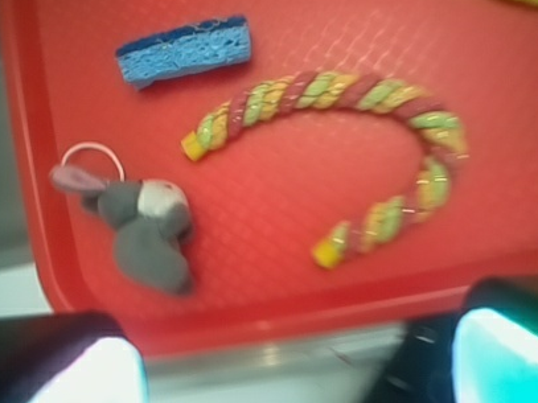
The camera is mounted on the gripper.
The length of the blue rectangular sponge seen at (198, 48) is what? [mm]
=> 67 mm.
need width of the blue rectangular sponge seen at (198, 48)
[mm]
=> 22 mm.
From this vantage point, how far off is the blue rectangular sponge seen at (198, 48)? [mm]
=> 212 mm.
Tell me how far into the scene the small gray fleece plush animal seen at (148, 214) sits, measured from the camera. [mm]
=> 211 mm.
